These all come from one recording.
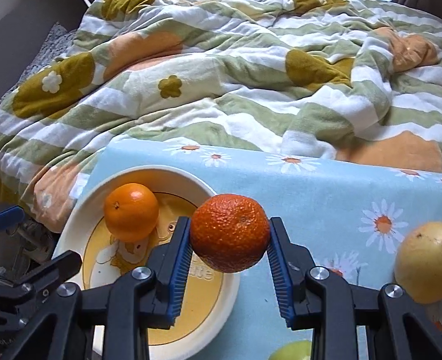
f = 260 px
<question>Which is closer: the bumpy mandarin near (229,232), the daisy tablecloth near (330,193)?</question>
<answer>The bumpy mandarin</answer>
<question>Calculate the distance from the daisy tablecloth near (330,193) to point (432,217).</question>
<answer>About 4.8 inches</answer>
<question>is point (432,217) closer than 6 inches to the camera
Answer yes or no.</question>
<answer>No</answer>
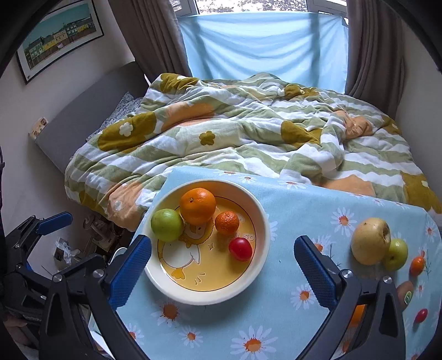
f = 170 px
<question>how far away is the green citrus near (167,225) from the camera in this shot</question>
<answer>About 9.4 inches</answer>
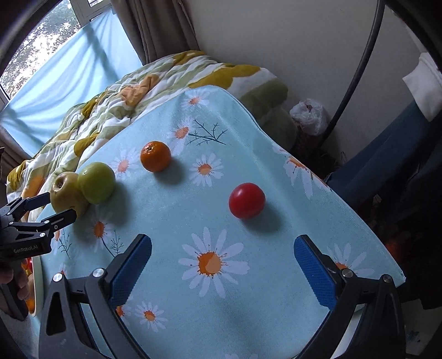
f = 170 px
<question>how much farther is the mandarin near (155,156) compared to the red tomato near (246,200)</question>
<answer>About 1.4 inches</answer>
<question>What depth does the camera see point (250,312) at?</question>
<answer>About 4.7 inches</answer>
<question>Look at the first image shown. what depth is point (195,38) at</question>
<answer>About 27.6 inches</answer>
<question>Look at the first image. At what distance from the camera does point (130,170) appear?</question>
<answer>About 10.2 inches</answer>
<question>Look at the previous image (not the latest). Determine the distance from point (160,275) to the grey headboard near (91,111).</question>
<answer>About 47.9 inches</answer>
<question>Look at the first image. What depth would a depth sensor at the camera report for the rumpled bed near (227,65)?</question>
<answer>About 23.3 inches</answer>
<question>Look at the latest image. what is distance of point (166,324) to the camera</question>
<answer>About 4.8 inches</answer>
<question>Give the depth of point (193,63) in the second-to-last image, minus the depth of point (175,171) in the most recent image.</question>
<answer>38.9 inches</answer>
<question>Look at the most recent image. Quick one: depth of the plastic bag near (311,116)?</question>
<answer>About 21.1 inches</answer>
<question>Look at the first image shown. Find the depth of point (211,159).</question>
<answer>About 11.5 inches</answer>
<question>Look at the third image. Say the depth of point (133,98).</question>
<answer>About 23.8 inches</answer>
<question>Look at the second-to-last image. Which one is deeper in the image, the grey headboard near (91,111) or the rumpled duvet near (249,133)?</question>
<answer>The grey headboard</answer>
